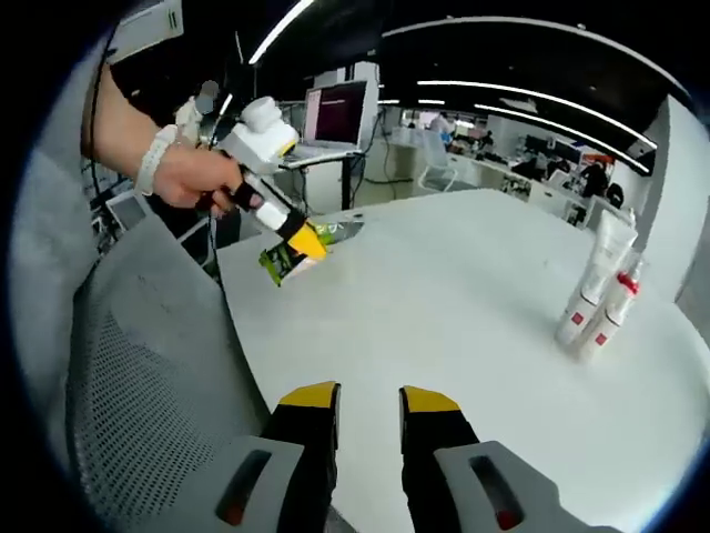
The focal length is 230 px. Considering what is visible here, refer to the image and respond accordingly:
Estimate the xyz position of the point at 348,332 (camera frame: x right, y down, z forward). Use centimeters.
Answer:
(-2.3, 6.2, 26.0)

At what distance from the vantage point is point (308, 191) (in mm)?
1811

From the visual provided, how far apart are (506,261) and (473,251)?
7.2cm

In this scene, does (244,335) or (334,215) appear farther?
(334,215)

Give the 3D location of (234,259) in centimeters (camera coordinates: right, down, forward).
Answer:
(-24.6, -3.4, 37.7)

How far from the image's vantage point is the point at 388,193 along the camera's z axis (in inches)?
123.00

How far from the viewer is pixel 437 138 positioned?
1.927m

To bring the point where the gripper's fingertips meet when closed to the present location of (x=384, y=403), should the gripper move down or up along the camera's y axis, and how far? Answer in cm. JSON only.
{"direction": "down", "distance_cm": 5.8}

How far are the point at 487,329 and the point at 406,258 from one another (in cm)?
18.2

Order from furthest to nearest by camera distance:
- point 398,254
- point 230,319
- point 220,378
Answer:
1. point 398,254
2. point 230,319
3. point 220,378

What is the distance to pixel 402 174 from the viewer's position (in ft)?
11.287

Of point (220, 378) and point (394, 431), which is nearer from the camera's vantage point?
point (394, 431)

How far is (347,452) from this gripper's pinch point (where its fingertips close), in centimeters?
9.4

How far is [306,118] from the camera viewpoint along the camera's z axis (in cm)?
73.1

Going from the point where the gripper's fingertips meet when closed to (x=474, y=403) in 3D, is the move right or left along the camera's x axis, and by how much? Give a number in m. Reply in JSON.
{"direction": "right", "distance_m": 0.090}

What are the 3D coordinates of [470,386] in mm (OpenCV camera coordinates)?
(102, 110, 202)

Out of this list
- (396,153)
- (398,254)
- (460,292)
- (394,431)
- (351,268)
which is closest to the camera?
(394,431)

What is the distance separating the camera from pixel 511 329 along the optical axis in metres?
0.264

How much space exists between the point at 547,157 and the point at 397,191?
139.58 inches

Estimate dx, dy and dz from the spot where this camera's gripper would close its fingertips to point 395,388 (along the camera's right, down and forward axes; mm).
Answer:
(14, 49, 76)

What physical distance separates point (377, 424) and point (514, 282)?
1.056 ft

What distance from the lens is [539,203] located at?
1.712 m

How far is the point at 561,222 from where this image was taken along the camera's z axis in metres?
0.709

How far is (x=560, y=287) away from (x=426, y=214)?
1.198 ft

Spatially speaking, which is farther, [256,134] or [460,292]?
[460,292]

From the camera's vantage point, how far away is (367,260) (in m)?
0.382

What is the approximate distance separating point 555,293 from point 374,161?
11.768ft
